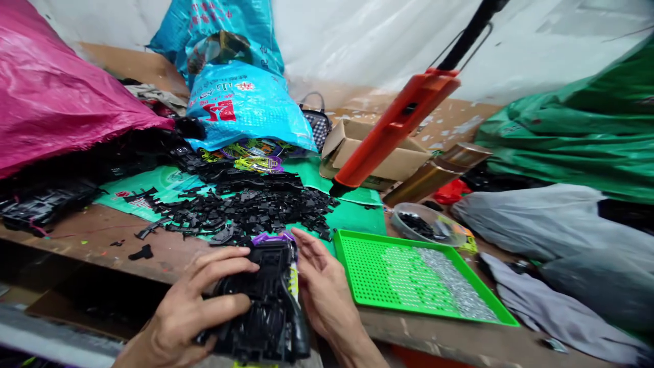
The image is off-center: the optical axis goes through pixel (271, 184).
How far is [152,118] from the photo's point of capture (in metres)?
0.349

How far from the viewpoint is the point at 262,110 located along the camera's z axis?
49.5 centimetres

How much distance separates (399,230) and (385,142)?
0.350 metres

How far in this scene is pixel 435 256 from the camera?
0.339 metres

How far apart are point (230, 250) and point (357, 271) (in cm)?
25.8

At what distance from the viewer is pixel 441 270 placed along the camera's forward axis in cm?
31.7

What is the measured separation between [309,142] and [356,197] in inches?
10.59

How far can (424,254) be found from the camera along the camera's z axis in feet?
1.122

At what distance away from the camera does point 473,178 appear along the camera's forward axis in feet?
2.097

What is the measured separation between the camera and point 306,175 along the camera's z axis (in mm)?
536

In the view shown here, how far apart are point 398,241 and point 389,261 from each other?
0.218 feet

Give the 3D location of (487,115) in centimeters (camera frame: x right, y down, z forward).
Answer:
(88.9, -37.6, 65.6)

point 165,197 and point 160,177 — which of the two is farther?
point 160,177

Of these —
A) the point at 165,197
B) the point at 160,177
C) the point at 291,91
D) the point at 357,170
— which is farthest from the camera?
the point at 291,91

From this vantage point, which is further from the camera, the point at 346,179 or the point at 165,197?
the point at 165,197

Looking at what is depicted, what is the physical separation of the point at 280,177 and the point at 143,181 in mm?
381

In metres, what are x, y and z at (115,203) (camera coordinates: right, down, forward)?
(-0.352, 0.059, 0.359)

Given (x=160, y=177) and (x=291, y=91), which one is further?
(x=291, y=91)

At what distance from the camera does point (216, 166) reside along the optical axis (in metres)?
0.474

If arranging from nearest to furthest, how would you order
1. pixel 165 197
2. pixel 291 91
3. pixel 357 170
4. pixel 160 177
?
1. pixel 357 170
2. pixel 165 197
3. pixel 160 177
4. pixel 291 91

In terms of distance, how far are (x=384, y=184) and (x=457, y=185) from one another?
0.335m

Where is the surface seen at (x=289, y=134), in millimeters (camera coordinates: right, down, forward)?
(52, -199, 489)

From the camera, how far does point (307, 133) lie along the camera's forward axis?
54.3 centimetres
